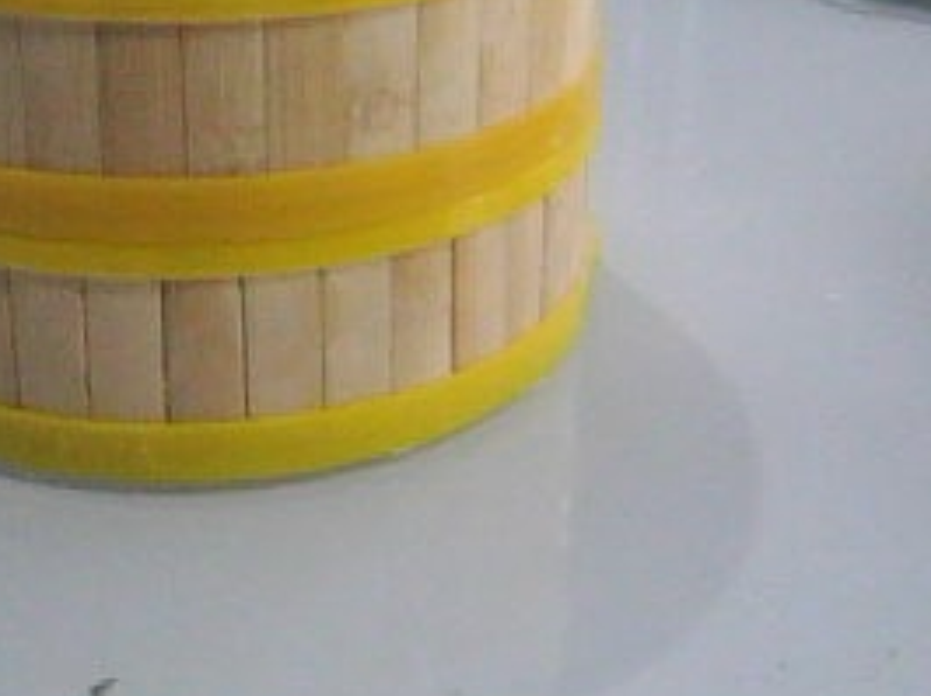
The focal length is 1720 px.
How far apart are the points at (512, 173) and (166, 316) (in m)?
0.09
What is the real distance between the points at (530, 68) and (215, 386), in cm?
10.4
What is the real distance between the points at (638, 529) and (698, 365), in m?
0.08
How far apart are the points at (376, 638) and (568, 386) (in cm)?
11.1
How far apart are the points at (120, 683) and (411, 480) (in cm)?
9.3
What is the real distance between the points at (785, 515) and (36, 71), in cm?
19.8
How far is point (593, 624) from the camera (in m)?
0.36
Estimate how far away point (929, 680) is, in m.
0.34
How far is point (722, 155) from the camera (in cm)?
57.5
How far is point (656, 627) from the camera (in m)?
0.36
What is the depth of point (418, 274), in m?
0.40
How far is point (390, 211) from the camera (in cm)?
38.8
